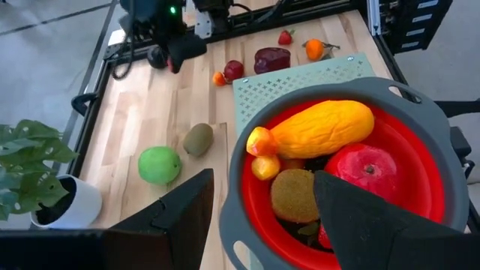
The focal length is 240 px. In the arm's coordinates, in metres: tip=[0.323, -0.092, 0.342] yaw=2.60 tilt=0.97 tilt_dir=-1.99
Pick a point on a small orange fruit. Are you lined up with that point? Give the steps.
Small orange fruit: pixel (265, 164)
Spot straight below the gripper: (280, 244)
Offset right in the picture ≈ -0.008 m
Offset up in the picture ≈ 0.075 m
Picture right, in the arm's axes = (cos(yaw), sin(yaw)) = (cos(2.60), sin(2.60)) = (-0.857, 0.516)
Picture up, in the arm's axes = (-sin(yaw), cos(yaw)) = (-0.516, -0.857)
Move = offset right × picture right + offset up × picture up = -0.008 × (-0.857, 0.516) + 0.075 × (-0.516, -0.857) = (-0.032, -0.068) m
Target = tip + move = (0.323, -0.092) + (-0.032, -0.068) = (0.291, -0.160) m
Length of the move = √((-0.032)² + (-0.068)²) = 0.075 m
Lined up (within 0.02 m)? 0.075 ≥ 0.02, so no
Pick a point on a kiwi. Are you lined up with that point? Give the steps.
Kiwi: pixel (199, 138)
Spot straight below the gripper: (280, 244)
Offset right in the picture ≈ -0.149 m
Offset up in the picture ≈ 0.232 m
Picture right, in the arm's axes = (cos(yaw), sin(yaw)) = (cos(2.60), sin(2.60)) = (-0.857, 0.516)
Picture up, in the arm's axes = (-sin(yaw), cos(yaw)) = (-0.516, -0.857)
Move = offset right × picture right + offset up × picture up = -0.149 × (-0.857, 0.516) + 0.232 × (-0.516, -0.857) = (0.008, -0.276) m
Target = tip + move = (0.323, -0.092) + (0.008, -0.276) = (0.331, -0.368) m
Length of the move = √(0.008² + (-0.276)²) = 0.276 m
Lined up (within 0.02 m)? 0.276 ≥ 0.02, so no
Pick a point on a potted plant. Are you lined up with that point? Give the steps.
Potted plant: pixel (49, 199)
Spot straight below the gripper: (280, 244)
Offset right in the picture ≈ -0.344 m
Offset up in the picture ≈ 0.086 m
Picture right, in the arm's axes = (cos(yaw), sin(yaw)) = (cos(2.60), sin(2.60)) = (-0.857, 0.516)
Picture up, in the arm's axes = (-sin(yaw), cos(yaw)) = (-0.516, -0.857)
Move = offset right × picture right + offset up × picture up = -0.344 × (-0.857, 0.516) + 0.086 × (-0.516, -0.857) = (0.250, -0.251) m
Target = tip + move = (0.323, -0.092) + (0.250, -0.251) = (0.573, -0.343) m
Length of the move = √(0.250² + (-0.251)²) = 0.354 m
Lined up (within 0.02 m)? 0.354 ≥ 0.02, so no
